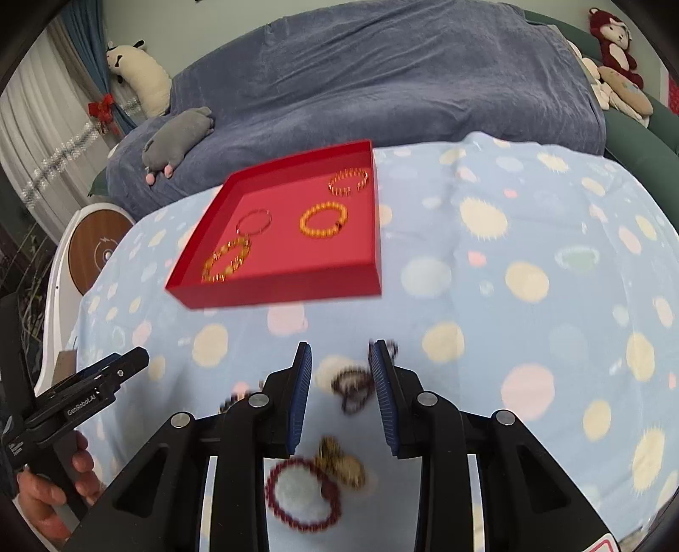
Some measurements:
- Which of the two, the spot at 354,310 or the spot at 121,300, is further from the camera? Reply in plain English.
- The farther one is the spot at 121,300.
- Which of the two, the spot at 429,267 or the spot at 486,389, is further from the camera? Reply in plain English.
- The farther one is the spot at 429,267.
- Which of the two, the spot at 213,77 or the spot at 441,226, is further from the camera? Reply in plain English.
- The farther one is the spot at 213,77.
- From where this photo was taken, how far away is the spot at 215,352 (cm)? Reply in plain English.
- Close to 24.9 cm.
